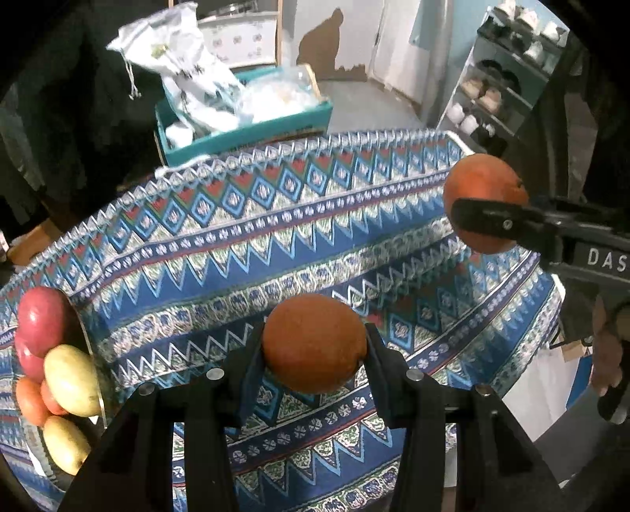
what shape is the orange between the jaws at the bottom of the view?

It is round, roughly a sphere.

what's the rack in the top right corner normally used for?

It is used for storing shoes.

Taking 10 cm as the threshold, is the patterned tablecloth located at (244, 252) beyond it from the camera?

Yes.

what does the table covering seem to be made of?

It looks like printed fabric.

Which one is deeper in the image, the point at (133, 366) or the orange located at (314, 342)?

The point at (133, 366).

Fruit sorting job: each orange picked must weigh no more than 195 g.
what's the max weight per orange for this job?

195 g

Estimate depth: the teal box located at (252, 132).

38.2 cm.

